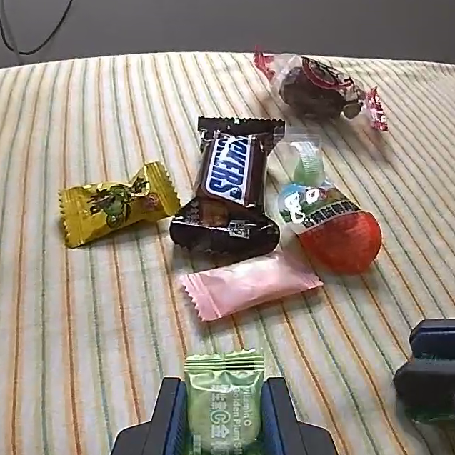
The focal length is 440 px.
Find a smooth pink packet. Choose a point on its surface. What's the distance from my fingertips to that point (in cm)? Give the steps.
Where the fingertips would meet: at (222, 393), depth ≈ 13.1 cm
Smooth pink packet: at (251, 288), depth ≈ 15.5 cm
Ahead = object depth - fingertip depth = 15.5 - 13.1 = 2.4 cm
Right of the fingertips ≈ 1.0 cm
Down from the fingertips ≈ -3.1 cm
Distance = √(ahead² + right² + down²) = √(2.4² + 1.0² + (-3.1)²) = 4.0 cm
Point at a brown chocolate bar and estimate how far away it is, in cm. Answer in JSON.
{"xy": [231, 200], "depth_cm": 16.6}
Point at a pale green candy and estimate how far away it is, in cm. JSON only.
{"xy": [223, 420], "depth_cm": 11.8}
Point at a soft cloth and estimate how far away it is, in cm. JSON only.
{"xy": [447, 175], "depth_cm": 23.1}
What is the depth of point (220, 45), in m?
0.606
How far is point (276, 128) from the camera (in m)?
0.199
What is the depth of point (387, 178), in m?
0.218
